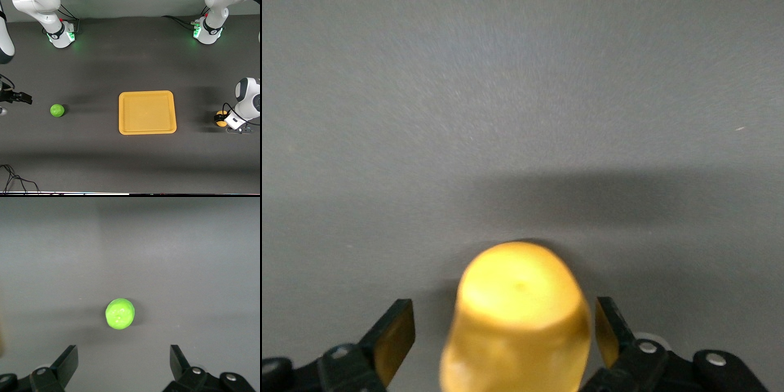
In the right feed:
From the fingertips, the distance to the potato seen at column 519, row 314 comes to 1.2 in.
